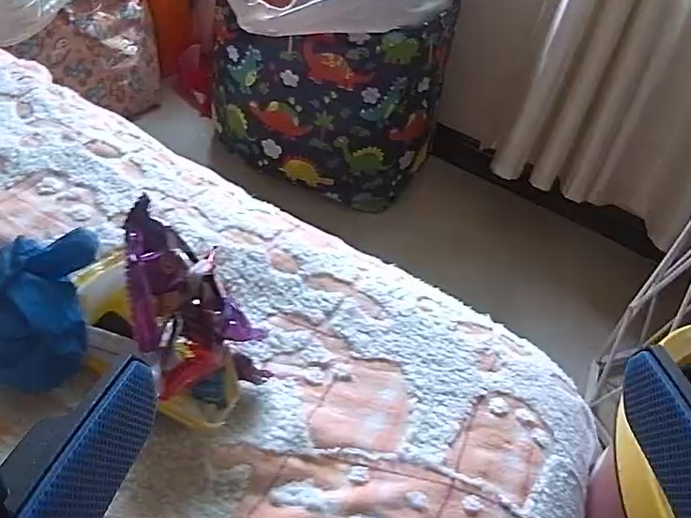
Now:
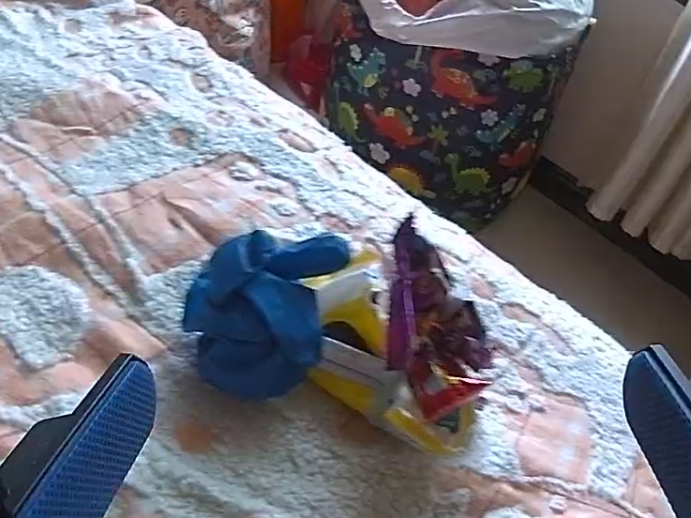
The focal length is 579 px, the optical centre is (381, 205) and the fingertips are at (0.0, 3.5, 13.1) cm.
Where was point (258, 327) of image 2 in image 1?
[20, 324]
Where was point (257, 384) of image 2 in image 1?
[29, 377]
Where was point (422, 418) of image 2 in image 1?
[166, 396]
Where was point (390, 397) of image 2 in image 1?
[152, 378]
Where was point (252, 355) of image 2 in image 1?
[20, 350]
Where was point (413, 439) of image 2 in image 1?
[178, 418]
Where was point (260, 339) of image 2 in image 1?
[23, 335]
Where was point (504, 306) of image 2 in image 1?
[310, 277]
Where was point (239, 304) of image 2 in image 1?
[4, 305]
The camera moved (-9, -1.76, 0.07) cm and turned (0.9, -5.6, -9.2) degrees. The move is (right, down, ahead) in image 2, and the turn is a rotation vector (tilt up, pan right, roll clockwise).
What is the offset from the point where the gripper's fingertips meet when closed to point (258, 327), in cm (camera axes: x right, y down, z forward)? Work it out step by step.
In image 1: (20, 324)
Lens distortion: too large to triangulate
Depth by eye ≈ 21.9 cm
Right of the camera ≈ -4.8 cm
Down from the camera ≈ 4.7 cm
From the fingertips = (right, down, depth) − fingertips = (-4.8, 4.7, 21.9) − (0.0, 3.5, 13.1) = (-4.8, 1.2, 8.8) cm
Would the fingertips close on that exact spot? no
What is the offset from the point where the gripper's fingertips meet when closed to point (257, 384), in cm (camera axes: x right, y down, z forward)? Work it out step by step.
In image 1: (29, 377)
Lens distortion: too large to triangulate
Depth by eye ≈ 21.7 cm
Right of the camera ≈ -4.9 cm
Down from the camera ≈ 7.1 cm
From the fingertips = (right, down, depth) − fingertips = (-4.9, 7.1, 21.7) − (0.0, 3.5, 13.1) = (-4.9, 3.6, 8.6) cm
Would the fingertips close on that exact spot? no
